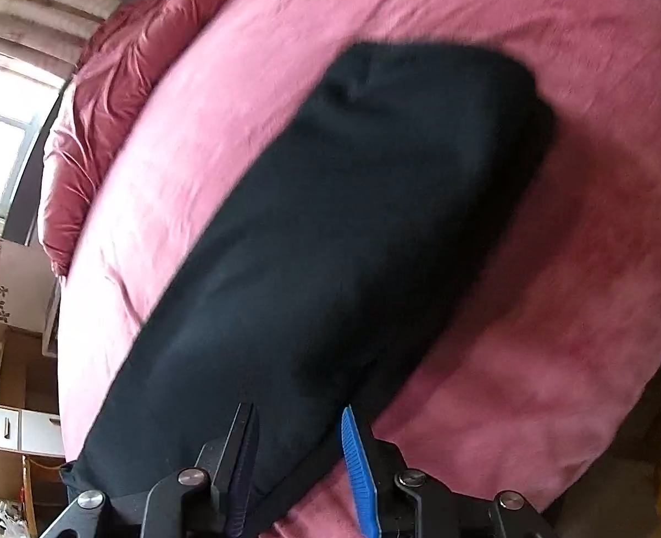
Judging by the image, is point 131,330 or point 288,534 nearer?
point 288,534

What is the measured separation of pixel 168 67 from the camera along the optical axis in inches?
33.14

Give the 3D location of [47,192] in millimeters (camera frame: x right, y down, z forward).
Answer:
(-957, -317, 848)

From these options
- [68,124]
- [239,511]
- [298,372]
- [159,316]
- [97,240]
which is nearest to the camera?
[239,511]

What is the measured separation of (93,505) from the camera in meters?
0.048

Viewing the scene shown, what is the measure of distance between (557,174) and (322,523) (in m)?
0.191

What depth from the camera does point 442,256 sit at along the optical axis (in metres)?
0.131

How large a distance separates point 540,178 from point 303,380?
0.459 feet

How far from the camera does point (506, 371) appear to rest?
0.109m

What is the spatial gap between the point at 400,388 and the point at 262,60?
357 millimetres

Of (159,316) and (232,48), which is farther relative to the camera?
(232,48)

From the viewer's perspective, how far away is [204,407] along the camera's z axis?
18.0 centimetres

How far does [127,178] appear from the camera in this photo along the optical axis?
577 mm

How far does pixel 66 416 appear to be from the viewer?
48.2cm

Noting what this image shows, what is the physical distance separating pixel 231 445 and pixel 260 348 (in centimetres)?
8.2

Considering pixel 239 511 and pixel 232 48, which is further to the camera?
pixel 232 48

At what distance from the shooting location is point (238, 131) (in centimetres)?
28.9

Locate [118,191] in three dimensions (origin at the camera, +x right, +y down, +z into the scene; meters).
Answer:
(-0.440, -0.183, 0.604)

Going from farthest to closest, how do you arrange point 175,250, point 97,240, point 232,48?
point 97,240 → point 232,48 → point 175,250

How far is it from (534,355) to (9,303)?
7.558ft

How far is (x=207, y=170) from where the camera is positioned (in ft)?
0.988

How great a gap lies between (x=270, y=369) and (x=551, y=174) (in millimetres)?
159

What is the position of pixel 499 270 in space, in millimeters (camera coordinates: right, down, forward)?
(68, -2, 123)
